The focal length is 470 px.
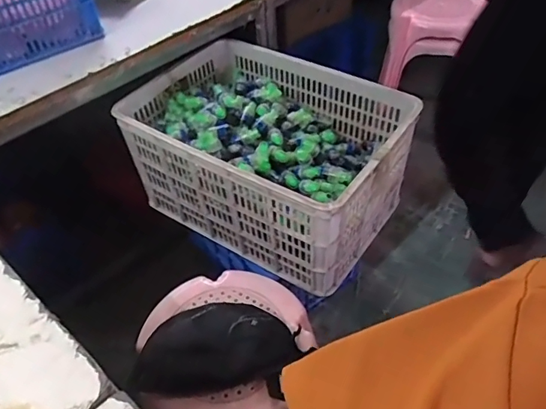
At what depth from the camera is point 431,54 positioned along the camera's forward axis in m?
1.929

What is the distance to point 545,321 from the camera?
0.160 m

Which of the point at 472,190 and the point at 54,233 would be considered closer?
the point at 54,233

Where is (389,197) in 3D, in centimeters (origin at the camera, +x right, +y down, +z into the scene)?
(31.1, -1.7, 124.7)

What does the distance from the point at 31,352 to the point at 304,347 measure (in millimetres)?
463

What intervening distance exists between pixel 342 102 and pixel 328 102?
0.167 ft

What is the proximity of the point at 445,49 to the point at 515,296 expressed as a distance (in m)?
1.959

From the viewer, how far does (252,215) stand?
1.062 meters

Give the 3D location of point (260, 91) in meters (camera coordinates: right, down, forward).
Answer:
(-0.032, -0.302, 1.296)

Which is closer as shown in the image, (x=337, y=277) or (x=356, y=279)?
(x=337, y=277)

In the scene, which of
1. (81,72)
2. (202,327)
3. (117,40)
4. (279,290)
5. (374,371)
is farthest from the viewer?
(117,40)

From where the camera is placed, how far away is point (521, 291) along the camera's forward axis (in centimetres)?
17.0

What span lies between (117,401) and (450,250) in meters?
1.362

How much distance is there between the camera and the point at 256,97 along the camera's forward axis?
1293mm

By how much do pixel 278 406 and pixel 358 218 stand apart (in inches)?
18.20

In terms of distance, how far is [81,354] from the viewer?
1.879 ft

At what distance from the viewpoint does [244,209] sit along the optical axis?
1.061 m

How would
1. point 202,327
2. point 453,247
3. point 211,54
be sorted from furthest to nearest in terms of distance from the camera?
point 453,247
point 211,54
point 202,327

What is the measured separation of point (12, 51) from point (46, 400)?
0.873 metres

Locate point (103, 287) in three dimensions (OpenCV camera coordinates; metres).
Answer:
(-0.462, 0.231, 1.293)

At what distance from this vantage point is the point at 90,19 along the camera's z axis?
1181mm

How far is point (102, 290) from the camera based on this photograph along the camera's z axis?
1.290m

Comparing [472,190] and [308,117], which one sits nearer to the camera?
[308,117]
